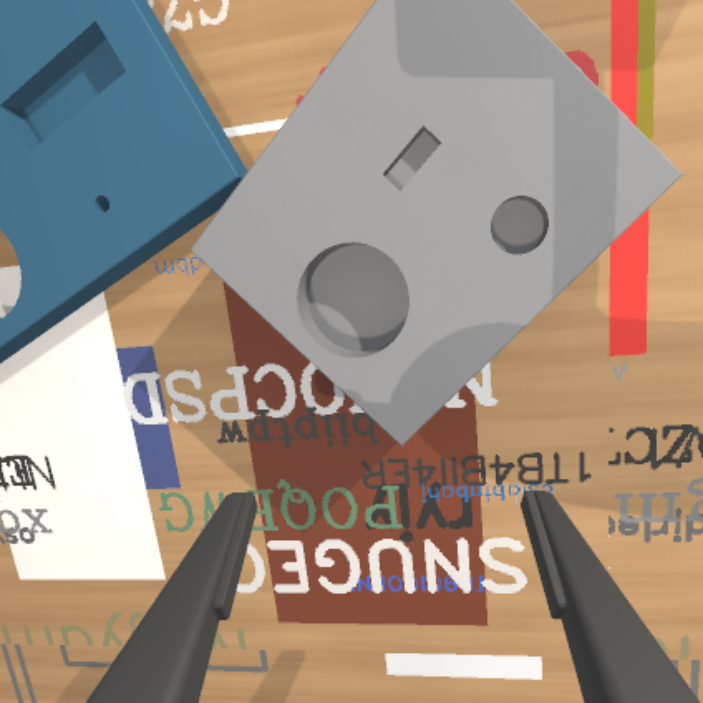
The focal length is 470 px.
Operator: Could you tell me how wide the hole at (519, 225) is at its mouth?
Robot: 1.6 centimetres
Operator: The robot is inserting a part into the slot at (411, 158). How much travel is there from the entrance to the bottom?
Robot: 0.5 centimetres
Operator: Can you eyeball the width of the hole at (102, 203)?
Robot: 0.6 centimetres
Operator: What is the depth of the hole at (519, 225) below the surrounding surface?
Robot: 0.7 centimetres
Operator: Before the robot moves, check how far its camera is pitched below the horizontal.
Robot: 75 degrees
